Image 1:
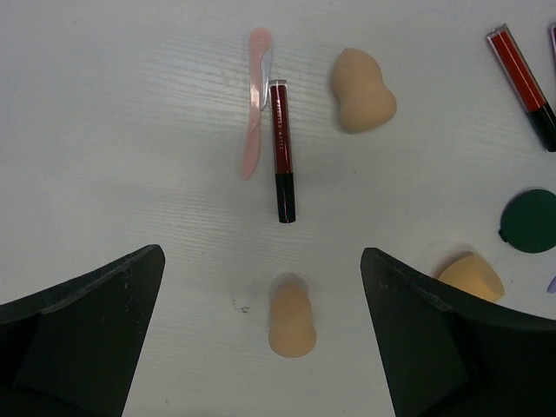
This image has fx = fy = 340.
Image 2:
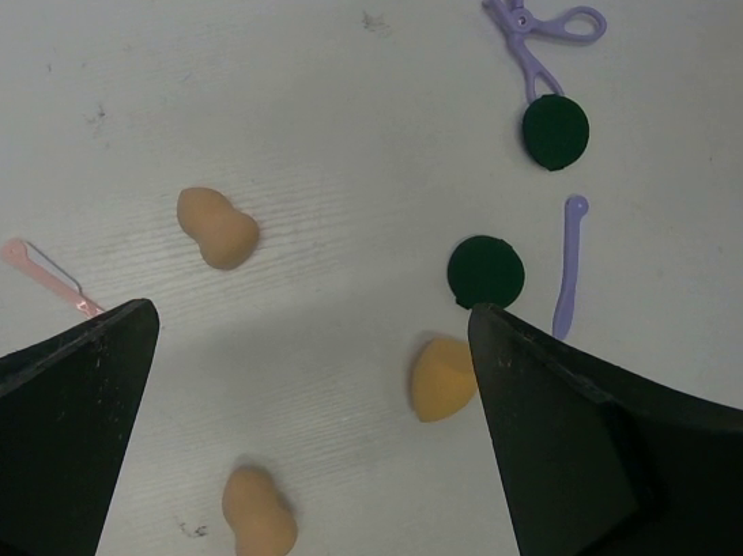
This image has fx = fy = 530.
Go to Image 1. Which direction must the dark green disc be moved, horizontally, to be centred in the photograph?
left
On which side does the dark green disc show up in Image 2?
right
